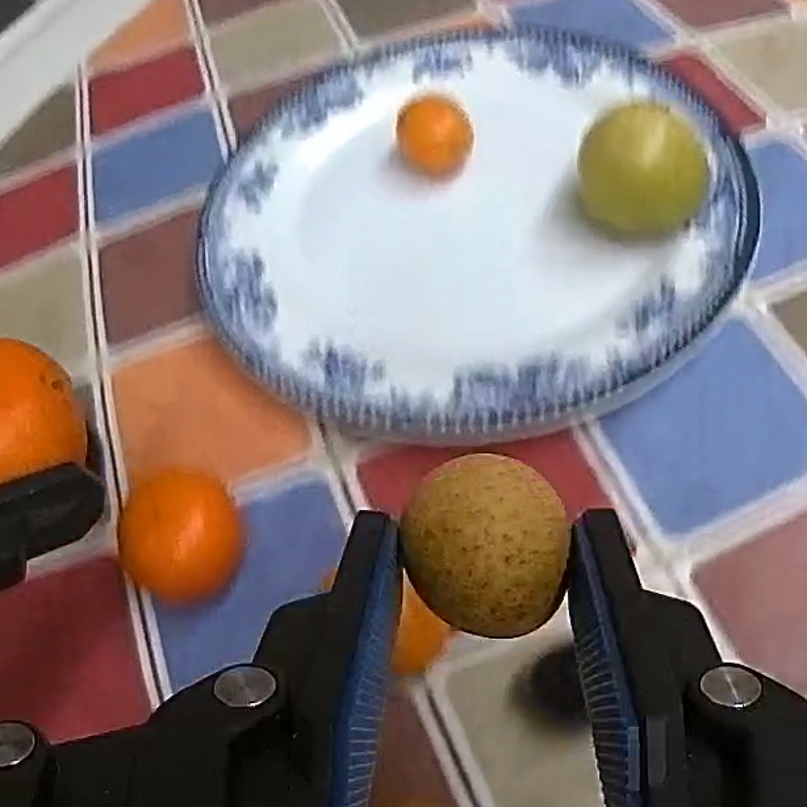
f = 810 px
**Question:** how far is the green-yellow fruit at column 643, row 167 from the blue-rimmed white plate at column 394, row 304 in real life
**Answer:** 10.0 centimetres.

**Question:** Width of the green-yellow fruit at column 643, row 167 please.
**Answer:** 4.7 centimetres.

**Question:** So how far away from us is the green-yellow fruit at column 643, row 167 in this picture?
**Answer:** 27.2 centimetres.

